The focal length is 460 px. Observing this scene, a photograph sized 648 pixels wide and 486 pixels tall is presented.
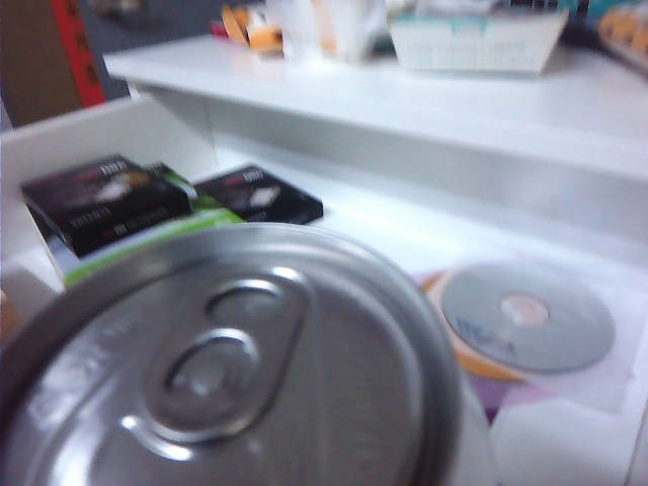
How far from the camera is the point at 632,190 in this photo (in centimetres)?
32.8

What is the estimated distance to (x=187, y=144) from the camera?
56.0 cm

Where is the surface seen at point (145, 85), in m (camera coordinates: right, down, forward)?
(-0.203, -0.171, 0.509)

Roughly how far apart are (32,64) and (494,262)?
161.8 centimetres

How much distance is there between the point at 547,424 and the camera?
0.277 m

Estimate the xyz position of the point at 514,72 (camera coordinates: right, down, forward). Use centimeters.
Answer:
(13.9, -12.7, 34.9)

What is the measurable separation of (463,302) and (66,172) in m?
0.385

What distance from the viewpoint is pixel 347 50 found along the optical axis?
1.336ft

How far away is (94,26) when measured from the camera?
1083 millimetres

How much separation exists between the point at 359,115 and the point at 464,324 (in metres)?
0.173

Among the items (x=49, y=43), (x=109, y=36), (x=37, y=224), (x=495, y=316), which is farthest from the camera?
(x=49, y=43)

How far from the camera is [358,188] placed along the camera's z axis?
479 mm

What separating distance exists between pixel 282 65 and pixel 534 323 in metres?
0.309

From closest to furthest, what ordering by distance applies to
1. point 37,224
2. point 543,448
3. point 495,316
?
point 543,448, point 495,316, point 37,224

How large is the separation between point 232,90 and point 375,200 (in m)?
0.173

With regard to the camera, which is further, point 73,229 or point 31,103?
point 31,103

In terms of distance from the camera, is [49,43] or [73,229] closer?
[73,229]

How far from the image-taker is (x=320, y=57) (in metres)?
0.417

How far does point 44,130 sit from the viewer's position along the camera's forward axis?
1.437ft

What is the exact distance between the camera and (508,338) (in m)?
0.330

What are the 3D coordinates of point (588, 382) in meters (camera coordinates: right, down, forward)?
(0.168, 0.092, 0.301)

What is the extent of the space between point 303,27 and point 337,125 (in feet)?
0.311

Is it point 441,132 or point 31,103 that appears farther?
point 31,103
